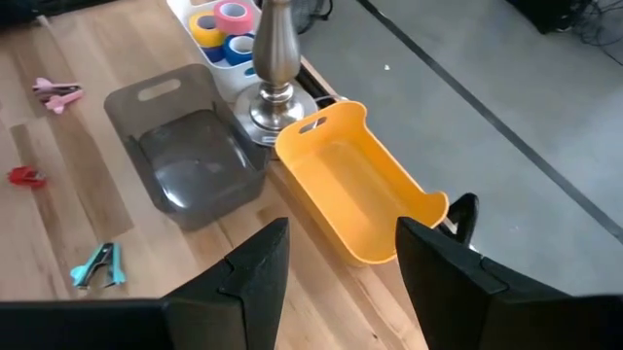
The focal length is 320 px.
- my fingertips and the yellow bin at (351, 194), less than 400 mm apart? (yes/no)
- yes
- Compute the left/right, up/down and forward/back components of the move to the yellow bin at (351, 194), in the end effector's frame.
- 37 mm right, 130 mm down, 317 mm forward
